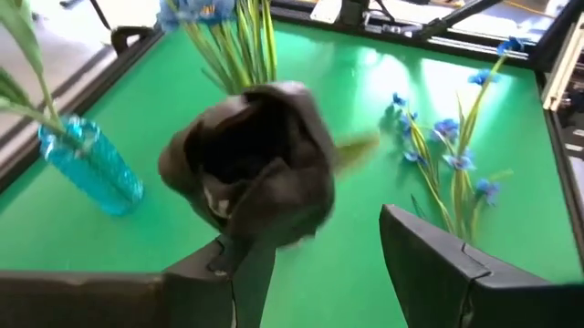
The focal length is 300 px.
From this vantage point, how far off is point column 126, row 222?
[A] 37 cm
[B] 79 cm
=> [A]
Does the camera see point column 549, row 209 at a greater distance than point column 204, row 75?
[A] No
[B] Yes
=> [A]
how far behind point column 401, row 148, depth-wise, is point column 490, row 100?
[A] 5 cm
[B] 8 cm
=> [B]
